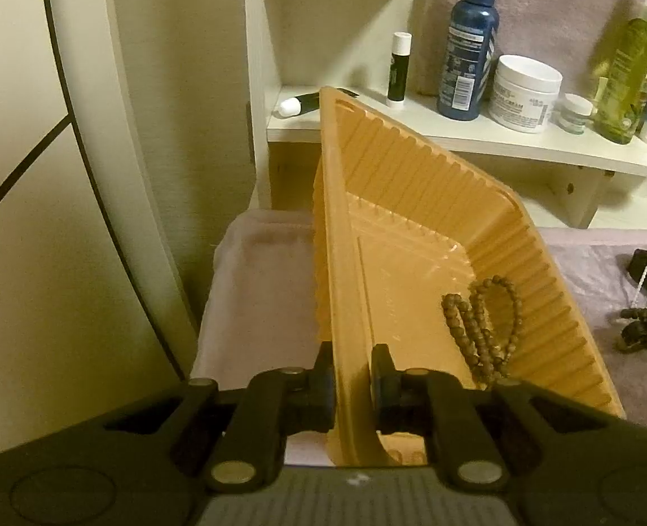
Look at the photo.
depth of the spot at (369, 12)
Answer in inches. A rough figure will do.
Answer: 13 in or so.
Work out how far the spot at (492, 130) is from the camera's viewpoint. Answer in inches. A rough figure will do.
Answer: It's roughly 14 in from the lens.
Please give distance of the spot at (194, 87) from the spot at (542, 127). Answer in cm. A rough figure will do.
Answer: ~35 cm
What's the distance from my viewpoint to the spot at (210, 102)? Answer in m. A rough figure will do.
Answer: 0.42 m from the camera.
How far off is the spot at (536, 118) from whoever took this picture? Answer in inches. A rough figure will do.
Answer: Estimated at 13 in.
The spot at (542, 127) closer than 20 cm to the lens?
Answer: no
